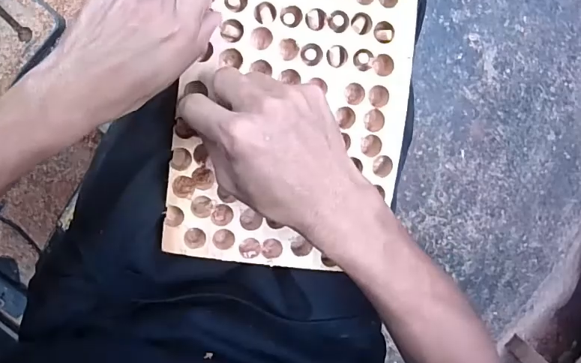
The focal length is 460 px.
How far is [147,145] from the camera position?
0.349 meters

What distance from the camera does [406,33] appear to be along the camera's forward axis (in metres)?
0.333

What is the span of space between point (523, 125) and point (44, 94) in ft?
3.071

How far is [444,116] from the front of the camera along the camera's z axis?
862mm

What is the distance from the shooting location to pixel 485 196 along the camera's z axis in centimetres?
91.5

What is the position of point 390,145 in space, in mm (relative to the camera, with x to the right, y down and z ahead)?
(78, -26, 352)

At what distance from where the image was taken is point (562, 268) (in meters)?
1.006

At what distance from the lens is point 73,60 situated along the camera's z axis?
0.244m

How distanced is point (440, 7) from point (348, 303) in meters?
0.651

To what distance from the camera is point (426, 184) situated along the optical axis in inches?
34.87

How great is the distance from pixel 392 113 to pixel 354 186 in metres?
0.085

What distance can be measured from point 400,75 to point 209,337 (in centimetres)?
25.5

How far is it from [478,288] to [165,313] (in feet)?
2.687

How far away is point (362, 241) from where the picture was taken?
0.954 feet

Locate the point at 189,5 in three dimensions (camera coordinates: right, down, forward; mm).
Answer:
(-61, -109, 267)

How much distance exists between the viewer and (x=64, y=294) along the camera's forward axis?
0.349 meters

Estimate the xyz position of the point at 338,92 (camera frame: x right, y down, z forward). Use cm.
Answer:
(3.7, -6.6, 34.3)
